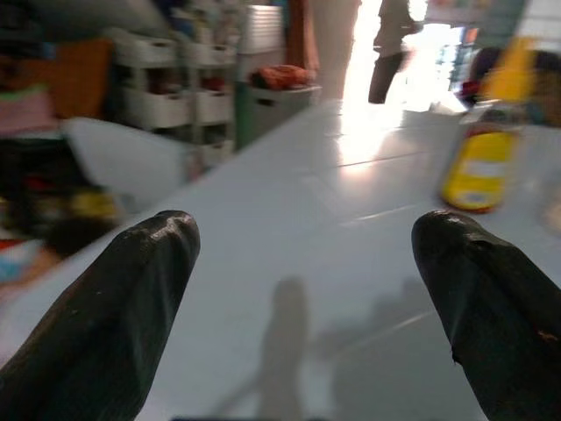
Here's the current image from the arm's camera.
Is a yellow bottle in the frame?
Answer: Yes
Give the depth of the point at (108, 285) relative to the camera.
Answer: About 2.5 in
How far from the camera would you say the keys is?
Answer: Not found
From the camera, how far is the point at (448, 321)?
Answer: About 3.3 in
